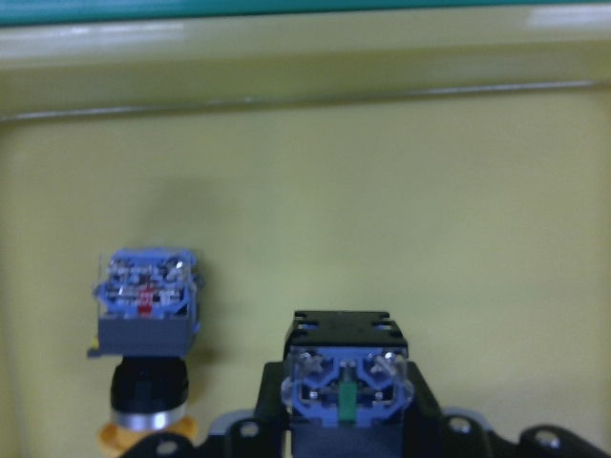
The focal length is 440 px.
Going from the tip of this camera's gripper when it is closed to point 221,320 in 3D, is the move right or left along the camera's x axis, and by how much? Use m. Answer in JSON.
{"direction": "left", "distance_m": 0.051}

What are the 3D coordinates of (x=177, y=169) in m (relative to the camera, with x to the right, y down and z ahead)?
(-0.057, -0.024, 0.189)

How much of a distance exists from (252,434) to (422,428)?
0.05 m

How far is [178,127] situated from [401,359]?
129 mm

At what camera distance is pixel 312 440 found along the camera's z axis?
12.5 cm

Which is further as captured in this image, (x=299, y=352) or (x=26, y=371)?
(x=26, y=371)

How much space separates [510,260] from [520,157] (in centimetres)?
4.8

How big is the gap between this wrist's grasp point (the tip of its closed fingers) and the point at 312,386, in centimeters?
3.5

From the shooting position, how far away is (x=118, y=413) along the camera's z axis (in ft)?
0.54

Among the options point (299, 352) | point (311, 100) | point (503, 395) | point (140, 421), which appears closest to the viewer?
point (299, 352)

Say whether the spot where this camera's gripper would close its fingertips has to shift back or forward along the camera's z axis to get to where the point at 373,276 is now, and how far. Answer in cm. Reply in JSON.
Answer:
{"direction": "forward", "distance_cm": 4.0}

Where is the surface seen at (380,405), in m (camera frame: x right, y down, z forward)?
(0.020, 0.052, 0.127)

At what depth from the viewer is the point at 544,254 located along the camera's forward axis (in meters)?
0.21

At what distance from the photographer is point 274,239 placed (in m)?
0.20

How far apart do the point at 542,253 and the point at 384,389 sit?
121 millimetres

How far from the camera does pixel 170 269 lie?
6.55 inches

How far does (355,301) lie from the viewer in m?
0.20

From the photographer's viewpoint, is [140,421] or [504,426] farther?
[504,426]

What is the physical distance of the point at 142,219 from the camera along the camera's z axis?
189 millimetres

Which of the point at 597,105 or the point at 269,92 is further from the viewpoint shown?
the point at 597,105

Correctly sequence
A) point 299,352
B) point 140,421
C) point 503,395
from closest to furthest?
point 299,352 < point 140,421 < point 503,395

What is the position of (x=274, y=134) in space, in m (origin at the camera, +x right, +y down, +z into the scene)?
(-0.016, -0.040, 0.191)

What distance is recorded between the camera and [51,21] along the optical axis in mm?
153

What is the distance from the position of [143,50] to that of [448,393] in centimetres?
19.5

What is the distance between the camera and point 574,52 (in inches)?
6.85

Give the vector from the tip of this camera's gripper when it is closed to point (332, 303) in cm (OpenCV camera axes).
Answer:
(-0.1, -2.5, 4.0)

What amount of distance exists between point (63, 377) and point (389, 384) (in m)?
0.15
